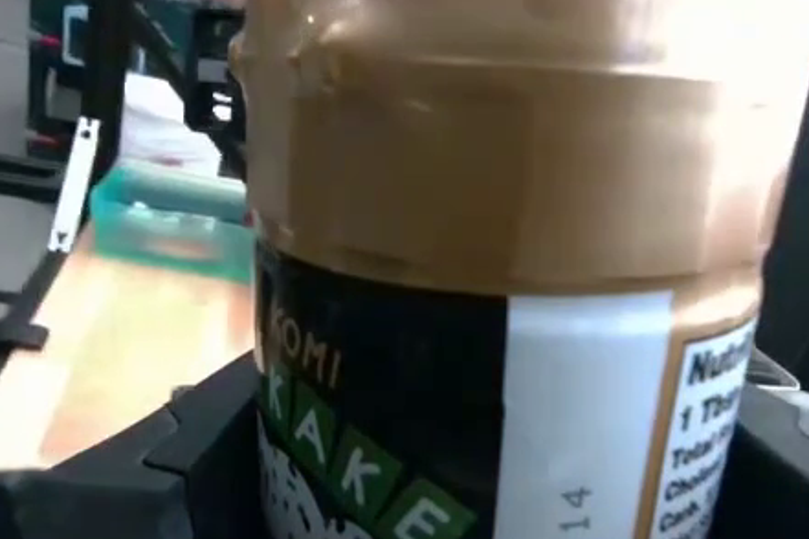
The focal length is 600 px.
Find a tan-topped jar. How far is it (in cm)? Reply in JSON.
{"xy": [523, 103], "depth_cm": 5.2}
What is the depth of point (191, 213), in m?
0.714
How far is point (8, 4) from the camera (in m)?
4.195
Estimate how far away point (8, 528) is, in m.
0.035
